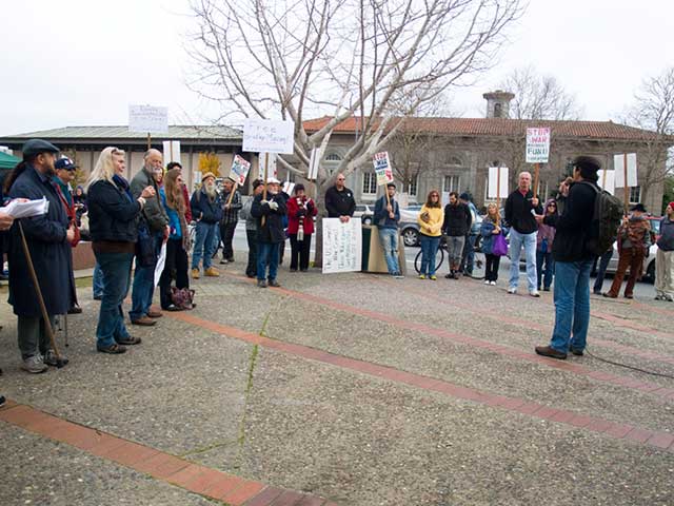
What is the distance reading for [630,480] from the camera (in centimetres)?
379

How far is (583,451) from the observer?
4.17 m

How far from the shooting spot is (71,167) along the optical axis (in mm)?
6688

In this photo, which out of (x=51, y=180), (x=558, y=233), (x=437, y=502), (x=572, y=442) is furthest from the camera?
(x=558, y=233)

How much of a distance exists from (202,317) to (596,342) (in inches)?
186

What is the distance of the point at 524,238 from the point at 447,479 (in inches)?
305

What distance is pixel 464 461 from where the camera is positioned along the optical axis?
13.0ft

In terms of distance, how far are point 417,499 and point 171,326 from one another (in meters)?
4.30

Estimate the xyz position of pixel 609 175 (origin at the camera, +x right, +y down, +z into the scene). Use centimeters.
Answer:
(668, -190, 1541)

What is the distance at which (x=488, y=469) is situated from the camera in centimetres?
386

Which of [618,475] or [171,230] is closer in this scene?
[618,475]

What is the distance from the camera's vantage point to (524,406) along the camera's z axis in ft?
16.3

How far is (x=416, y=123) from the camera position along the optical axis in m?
43.1

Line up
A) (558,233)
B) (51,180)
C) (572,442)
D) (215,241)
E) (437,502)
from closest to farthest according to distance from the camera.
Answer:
(437,502), (572,442), (51,180), (558,233), (215,241)

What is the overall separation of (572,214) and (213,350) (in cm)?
383

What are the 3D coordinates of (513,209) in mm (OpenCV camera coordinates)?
(3057, -757, 10883)

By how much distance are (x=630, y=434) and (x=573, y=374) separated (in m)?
1.44

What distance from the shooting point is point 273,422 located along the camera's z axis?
4.48m

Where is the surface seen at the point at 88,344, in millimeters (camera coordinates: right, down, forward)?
(-2439, 896, 6176)

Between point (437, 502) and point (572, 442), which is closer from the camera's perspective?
point (437, 502)

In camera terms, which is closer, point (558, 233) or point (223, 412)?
point (223, 412)

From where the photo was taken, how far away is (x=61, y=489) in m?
3.37

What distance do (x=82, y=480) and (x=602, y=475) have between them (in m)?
3.05
